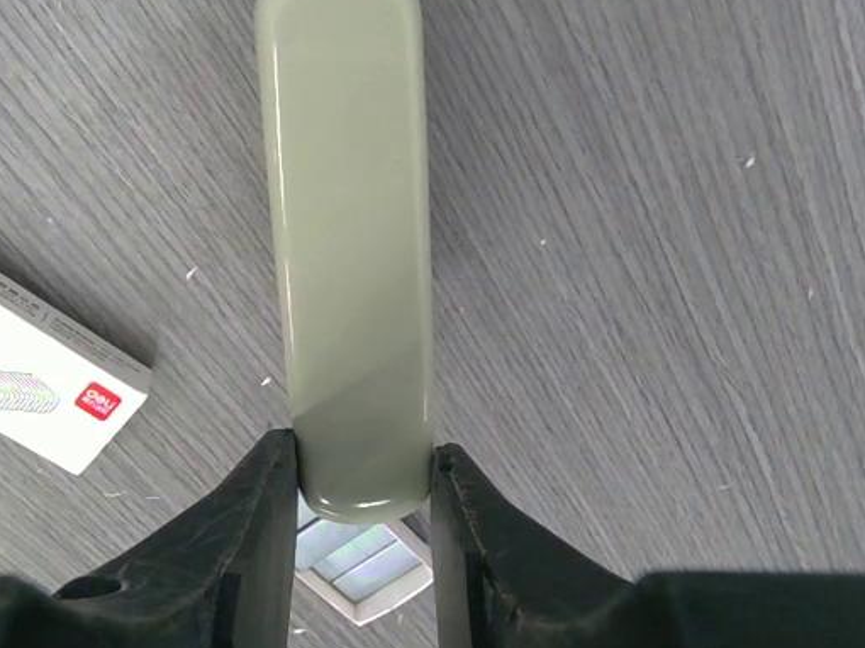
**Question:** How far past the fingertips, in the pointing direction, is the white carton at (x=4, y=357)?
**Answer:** 2.3 centimetres ahead.

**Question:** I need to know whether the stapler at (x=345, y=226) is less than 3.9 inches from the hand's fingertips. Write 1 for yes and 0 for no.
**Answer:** 1

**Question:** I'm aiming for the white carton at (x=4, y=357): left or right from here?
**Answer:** Easy: left.

